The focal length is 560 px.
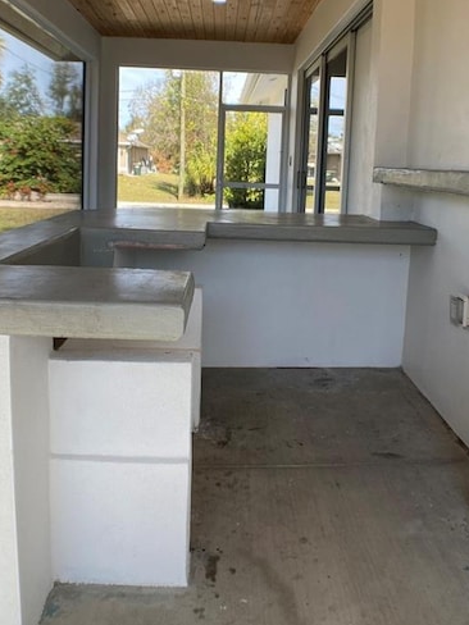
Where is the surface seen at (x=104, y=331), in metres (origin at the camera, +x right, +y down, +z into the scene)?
(-0.30, 0.04, 1.34)

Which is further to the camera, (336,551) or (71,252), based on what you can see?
(71,252)

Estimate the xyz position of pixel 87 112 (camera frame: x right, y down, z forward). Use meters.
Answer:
(-1.82, -2.50, 6.69)

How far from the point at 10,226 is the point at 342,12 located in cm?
321

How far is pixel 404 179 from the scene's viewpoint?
271 cm

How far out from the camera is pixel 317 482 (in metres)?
2.28

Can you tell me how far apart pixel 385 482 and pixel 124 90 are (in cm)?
640

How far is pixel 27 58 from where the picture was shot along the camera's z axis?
4.68 meters

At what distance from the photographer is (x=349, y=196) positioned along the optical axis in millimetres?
4366

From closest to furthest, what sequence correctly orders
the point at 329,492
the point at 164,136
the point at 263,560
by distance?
the point at 263,560, the point at 329,492, the point at 164,136

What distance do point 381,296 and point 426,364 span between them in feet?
1.76

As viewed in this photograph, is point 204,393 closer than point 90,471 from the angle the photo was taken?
No

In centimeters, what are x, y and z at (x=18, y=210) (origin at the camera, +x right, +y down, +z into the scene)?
(-187, -90, 481)

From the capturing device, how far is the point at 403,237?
9.65 feet

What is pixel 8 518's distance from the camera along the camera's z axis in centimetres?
142

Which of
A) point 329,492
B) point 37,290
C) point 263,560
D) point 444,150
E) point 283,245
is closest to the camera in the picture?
point 37,290

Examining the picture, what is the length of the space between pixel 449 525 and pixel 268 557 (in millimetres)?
660

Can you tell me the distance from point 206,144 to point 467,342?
573 centimetres

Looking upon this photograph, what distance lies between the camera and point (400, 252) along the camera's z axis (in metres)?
3.39

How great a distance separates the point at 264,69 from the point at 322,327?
4.80 meters

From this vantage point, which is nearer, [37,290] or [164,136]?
[37,290]

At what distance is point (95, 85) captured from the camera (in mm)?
6742

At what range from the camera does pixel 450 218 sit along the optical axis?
2.74 m
